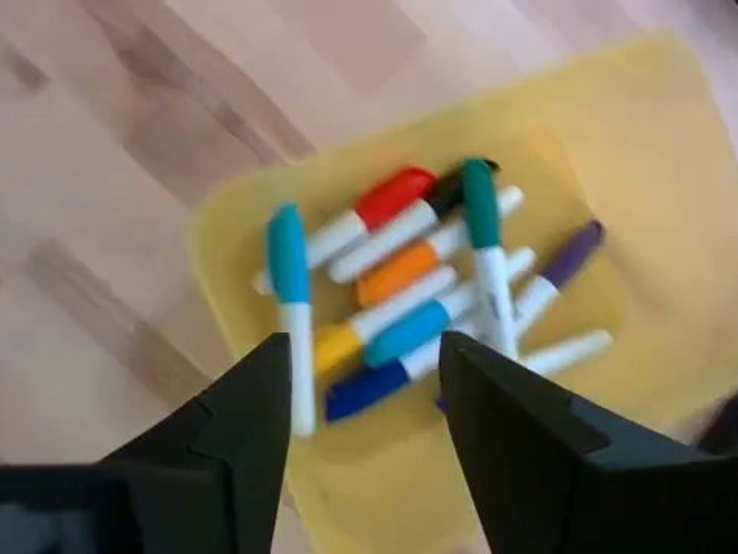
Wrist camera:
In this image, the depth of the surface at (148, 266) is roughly 19.6 centimeters.
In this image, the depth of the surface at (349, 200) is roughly 21.7 centimeters.
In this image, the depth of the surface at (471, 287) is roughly 21.5 centimeters.
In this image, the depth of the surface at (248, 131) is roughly 20.8 centimeters.
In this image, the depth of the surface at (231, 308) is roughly 20.3 centimeters.
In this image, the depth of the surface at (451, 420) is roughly 10.2 centimeters.
